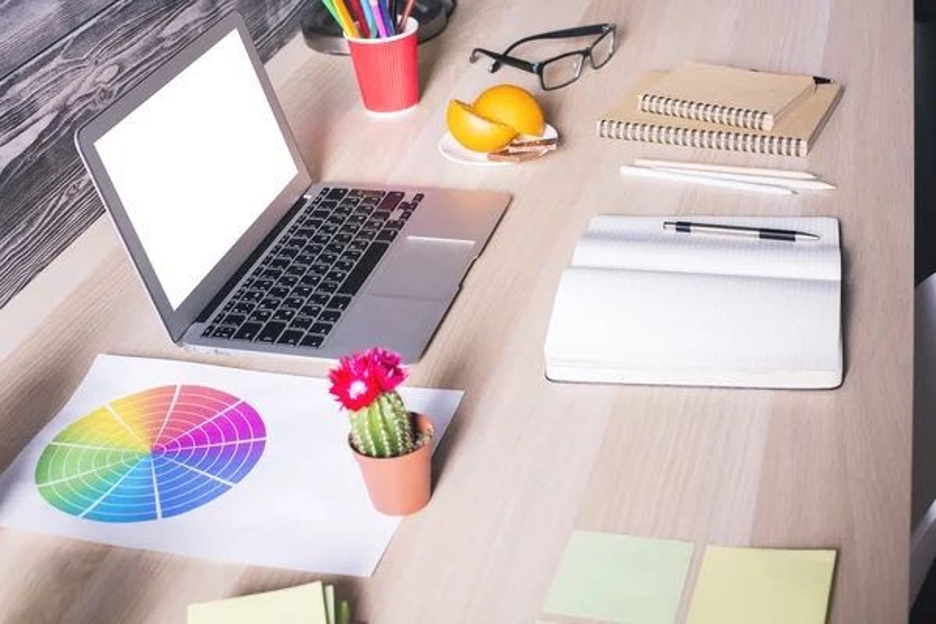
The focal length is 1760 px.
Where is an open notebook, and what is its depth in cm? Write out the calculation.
Position in the image: (699, 306)
Edges: (553, 312), (840, 303)
Size in pixels = sqrt((840 - 553)^2 + (312 - 303)^2) = 287 px
Physical size: about 21.8 cm
Depth = focal length * physical size / size in pixels = 1760 * 21.8 / 287 = 133.7 cm
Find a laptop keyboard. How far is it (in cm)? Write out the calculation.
Position in the image: (314, 269)
Edges: (233, 340), (401, 192)
Size in pixels = sqrt((401 - 233)^2 + (340 - 192)^2) = 224 px
Physical size: about 18.9 cm
Depth = focal length * physical size / size in pixels = 1760 * 18.9 / 224 = 148.5 cm
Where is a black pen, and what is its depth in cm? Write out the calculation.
Position in the image: (738, 231)
Edges: (663, 225), (818, 237)
Size in pixels = sqrt((818 - 663)^2 + (237 - 225)^2) = 155 px
Physical size: about 12.6 cm
Depth = focal length * physical size / size in pixels = 1760 * 12.6 / 155 = 143.1 cm
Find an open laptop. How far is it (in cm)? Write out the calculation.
Position in the image: (269, 219)
Edges: (94, 119), (443, 315)
Size in pixels = sqrt((443 - 94)^2 + (315 - 119)^2) = 400 px
Physical size: about 33.4 cm
Depth = focal length * physical size / size in pixels = 1760 * 33.4 / 400 = 147.0 cm
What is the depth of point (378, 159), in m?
1.664
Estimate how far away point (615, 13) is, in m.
1.916
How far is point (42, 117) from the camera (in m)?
1.545
